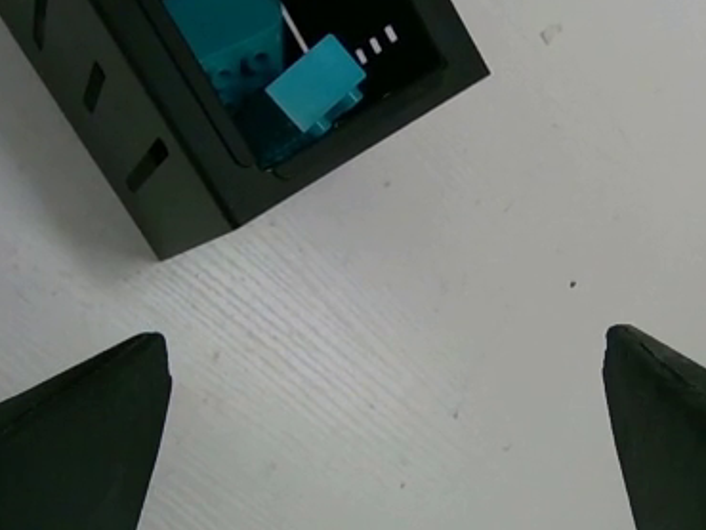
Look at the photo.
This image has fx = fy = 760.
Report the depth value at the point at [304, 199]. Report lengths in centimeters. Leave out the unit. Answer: 36.6
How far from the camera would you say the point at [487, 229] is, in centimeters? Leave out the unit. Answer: 40.6
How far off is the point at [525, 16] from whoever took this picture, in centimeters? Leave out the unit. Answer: 42.9
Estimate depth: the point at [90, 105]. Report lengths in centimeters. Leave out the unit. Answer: 27.3
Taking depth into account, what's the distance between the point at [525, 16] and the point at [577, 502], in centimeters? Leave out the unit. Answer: 28.0
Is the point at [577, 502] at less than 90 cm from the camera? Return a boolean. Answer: True
